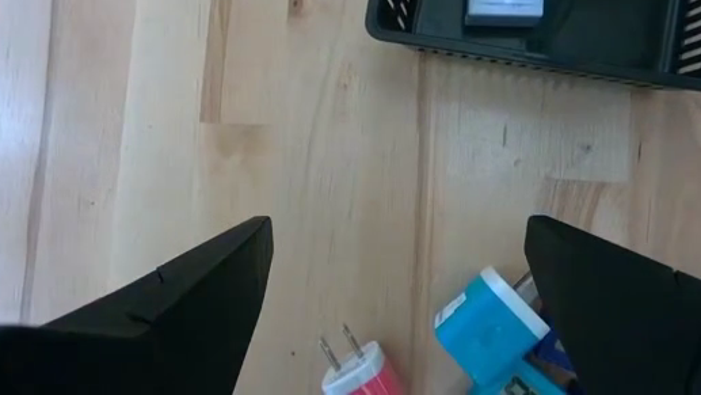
(1) I need to know whether the black basket at (667, 16) is less than 100 millimetres from the hand's fingertips.
[A] No [B] Yes
Solution: A
